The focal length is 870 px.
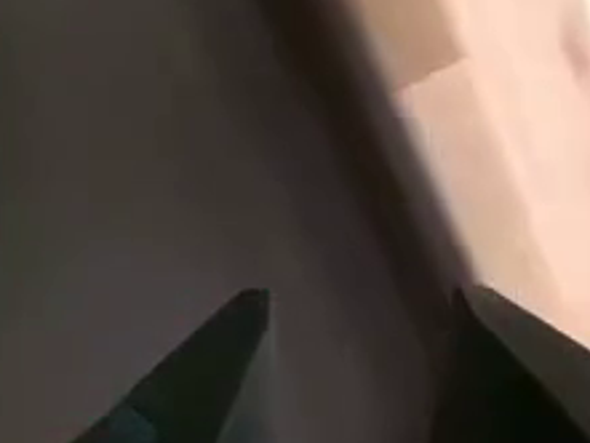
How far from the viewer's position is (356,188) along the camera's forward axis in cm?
26.2

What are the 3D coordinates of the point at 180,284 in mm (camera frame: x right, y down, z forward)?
(-35, 19, 261)

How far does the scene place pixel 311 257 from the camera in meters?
0.268

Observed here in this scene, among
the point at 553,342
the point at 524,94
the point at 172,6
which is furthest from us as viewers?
the point at 524,94

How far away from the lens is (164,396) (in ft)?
0.244

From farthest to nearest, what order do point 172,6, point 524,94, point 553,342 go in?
point 524,94
point 172,6
point 553,342

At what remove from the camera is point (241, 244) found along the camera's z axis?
262 millimetres

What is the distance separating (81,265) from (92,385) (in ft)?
0.125

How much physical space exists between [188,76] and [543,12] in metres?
0.112

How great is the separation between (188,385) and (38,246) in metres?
0.184

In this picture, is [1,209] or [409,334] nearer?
[1,209]

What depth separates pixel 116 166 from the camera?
0.248 meters

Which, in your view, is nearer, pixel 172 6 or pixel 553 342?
pixel 553 342

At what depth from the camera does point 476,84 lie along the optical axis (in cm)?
26.7

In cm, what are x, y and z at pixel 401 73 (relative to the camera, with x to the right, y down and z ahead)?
(3.2, -4.5, 26.1)

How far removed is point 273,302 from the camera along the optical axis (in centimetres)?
26.9

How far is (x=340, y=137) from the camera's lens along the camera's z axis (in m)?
0.256

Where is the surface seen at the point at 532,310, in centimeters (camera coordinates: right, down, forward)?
(7.8, 2.9, 29.0)

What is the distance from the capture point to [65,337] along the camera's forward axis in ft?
0.847

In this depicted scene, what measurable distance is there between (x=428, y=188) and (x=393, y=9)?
0.178ft

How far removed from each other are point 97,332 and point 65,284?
0.018m

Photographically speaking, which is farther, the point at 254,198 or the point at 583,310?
the point at 583,310
